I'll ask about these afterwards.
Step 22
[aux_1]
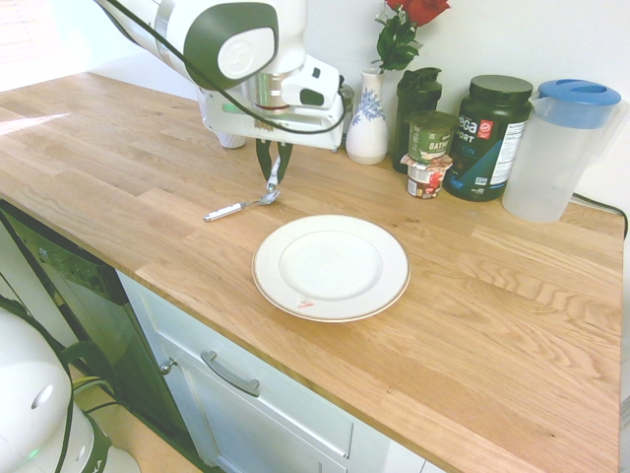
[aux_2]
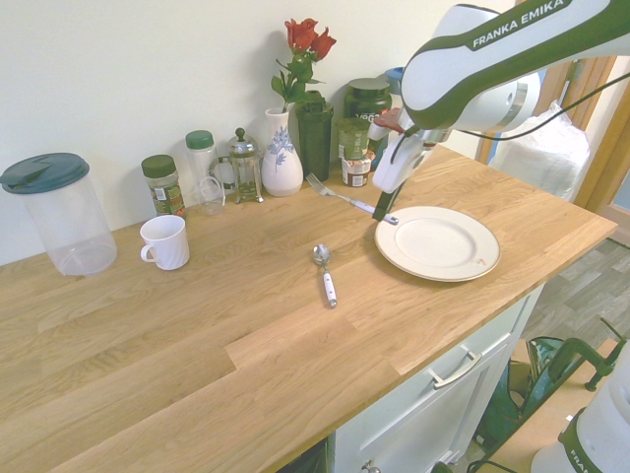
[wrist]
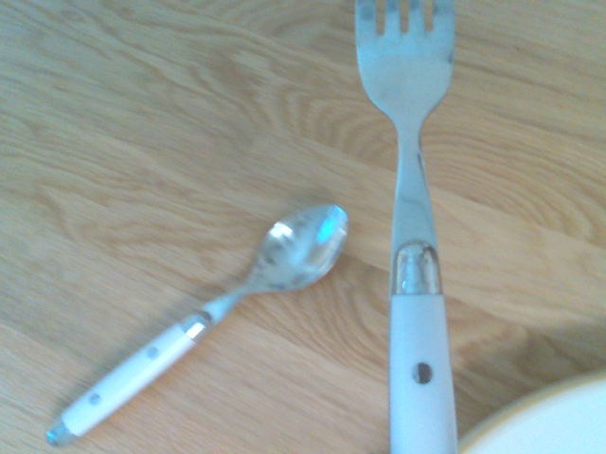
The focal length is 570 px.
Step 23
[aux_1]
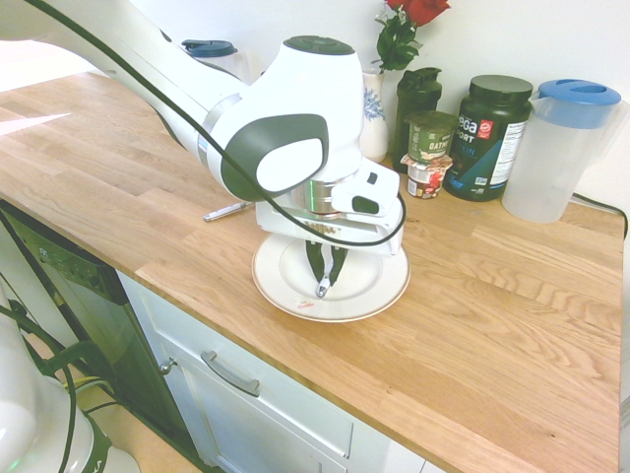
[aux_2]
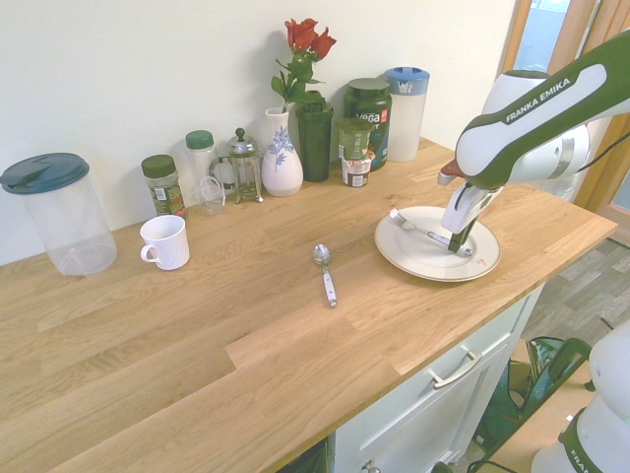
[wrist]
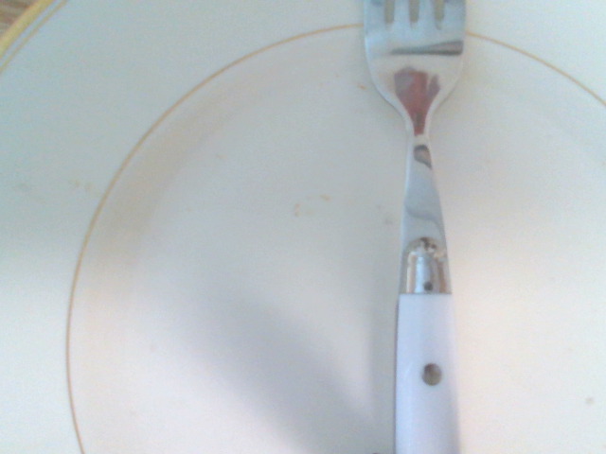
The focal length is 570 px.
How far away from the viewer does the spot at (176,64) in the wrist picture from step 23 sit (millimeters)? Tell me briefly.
Close to 150 millimetres.
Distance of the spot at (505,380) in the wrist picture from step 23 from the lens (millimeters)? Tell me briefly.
It's 141 millimetres away.
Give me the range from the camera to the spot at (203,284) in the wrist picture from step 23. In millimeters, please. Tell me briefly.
About 145 millimetres from the camera.
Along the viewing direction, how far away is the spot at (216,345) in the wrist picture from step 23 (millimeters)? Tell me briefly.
Depth: 143 millimetres.
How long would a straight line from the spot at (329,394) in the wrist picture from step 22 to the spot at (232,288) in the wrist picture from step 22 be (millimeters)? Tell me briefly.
Estimated: 68 millimetres.
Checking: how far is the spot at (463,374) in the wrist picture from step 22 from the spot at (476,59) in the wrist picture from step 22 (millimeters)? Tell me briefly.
158 millimetres
